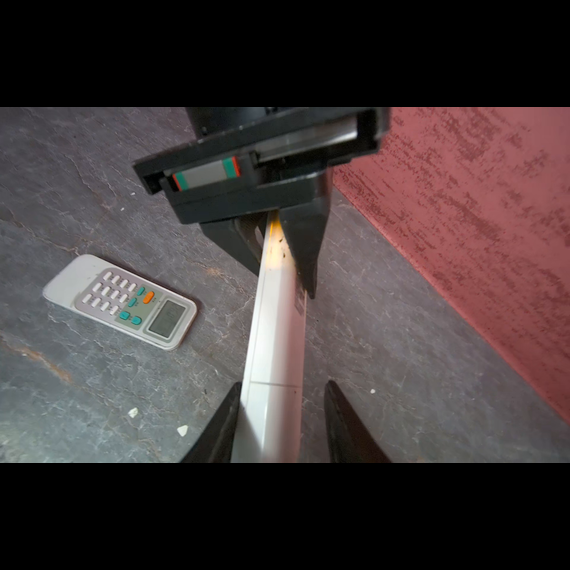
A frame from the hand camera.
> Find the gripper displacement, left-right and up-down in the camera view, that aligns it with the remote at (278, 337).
left by 0 millimeters, up by 23 millimeters
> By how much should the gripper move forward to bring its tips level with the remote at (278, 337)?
10 millimeters
